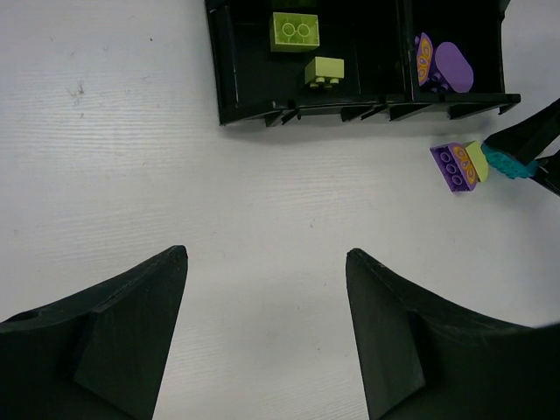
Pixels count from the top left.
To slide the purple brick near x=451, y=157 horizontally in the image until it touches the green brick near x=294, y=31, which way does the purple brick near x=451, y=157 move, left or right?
left
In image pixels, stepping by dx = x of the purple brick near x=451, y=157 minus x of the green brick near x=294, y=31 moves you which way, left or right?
right
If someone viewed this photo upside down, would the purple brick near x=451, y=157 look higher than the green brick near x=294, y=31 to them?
yes
